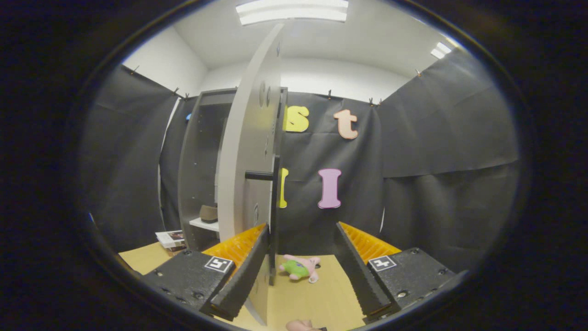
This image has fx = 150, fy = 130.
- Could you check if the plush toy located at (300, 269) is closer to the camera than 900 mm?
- yep
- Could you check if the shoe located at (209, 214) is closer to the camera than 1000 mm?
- yep
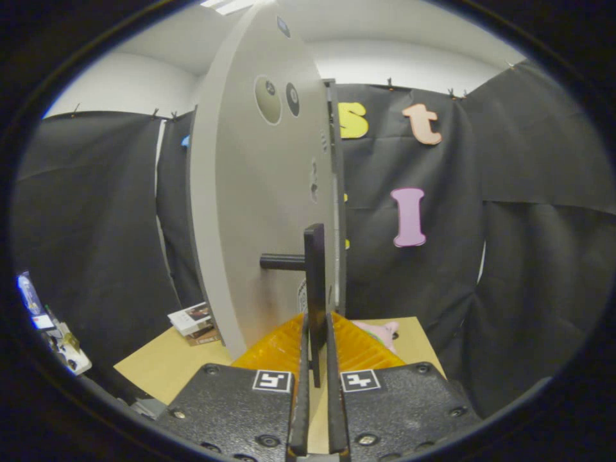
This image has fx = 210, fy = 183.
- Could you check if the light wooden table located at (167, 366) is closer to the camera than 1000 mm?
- yep
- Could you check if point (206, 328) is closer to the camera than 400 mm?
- nope
